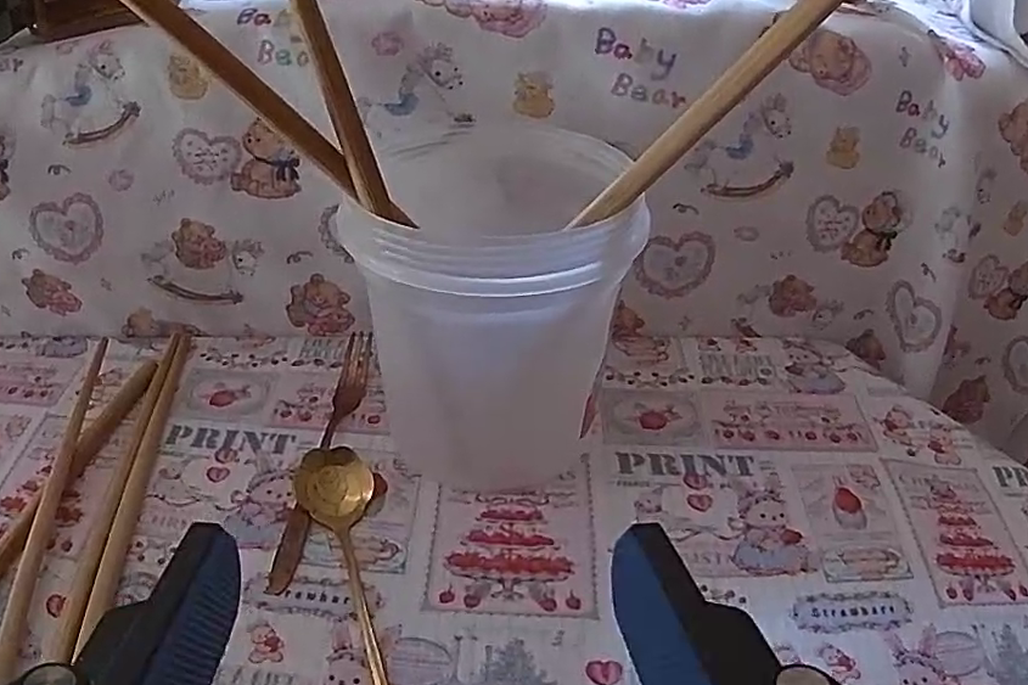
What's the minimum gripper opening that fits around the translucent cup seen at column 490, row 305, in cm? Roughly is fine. 8 centimetres
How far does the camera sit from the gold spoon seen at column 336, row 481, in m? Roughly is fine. 0.25 metres
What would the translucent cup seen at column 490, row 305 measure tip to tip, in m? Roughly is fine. 0.13 metres
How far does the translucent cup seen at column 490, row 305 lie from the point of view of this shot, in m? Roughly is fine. 0.20 metres
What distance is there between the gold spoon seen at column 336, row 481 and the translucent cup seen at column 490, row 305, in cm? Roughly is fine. 9 centimetres
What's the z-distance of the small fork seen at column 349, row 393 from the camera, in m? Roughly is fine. 0.31 metres
